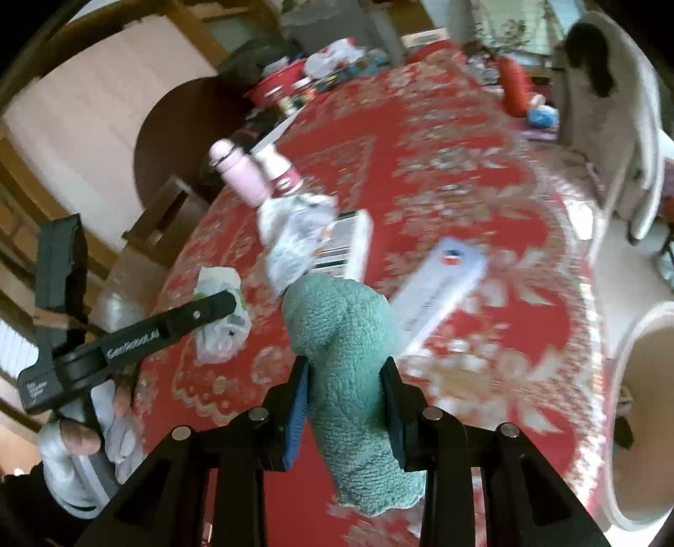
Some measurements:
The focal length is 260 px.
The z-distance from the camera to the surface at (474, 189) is 269 millimetres.
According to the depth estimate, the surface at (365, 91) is 602 millimetres from the camera.
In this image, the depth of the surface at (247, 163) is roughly 446 millimetres.
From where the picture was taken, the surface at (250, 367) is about 287 millimetres away.
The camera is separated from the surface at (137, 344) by 103 millimetres.
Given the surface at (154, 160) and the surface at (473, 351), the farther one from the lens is the surface at (154, 160).
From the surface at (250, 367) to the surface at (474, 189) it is 347 millimetres.
